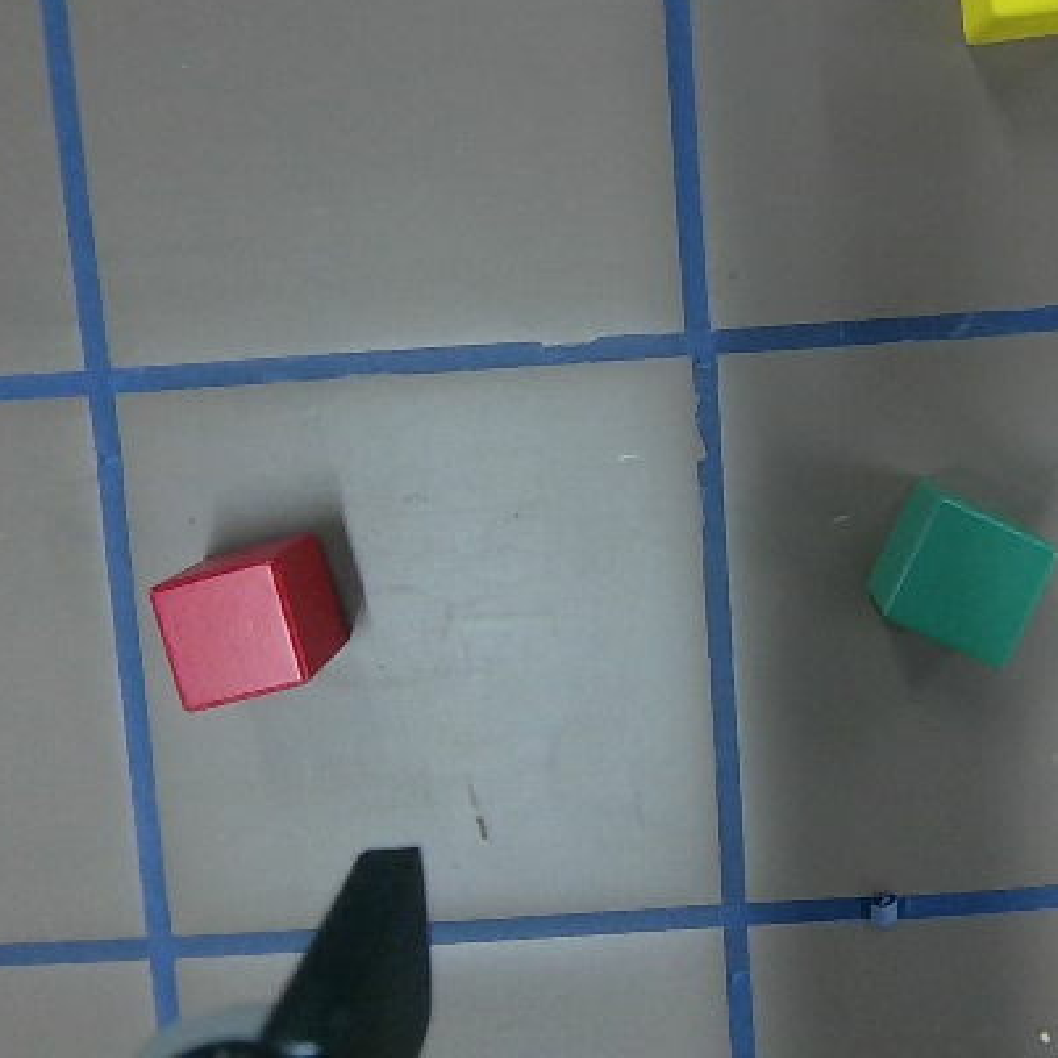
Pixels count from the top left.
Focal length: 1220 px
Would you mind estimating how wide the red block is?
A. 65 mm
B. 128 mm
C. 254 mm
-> A
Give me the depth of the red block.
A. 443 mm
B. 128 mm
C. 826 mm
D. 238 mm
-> A
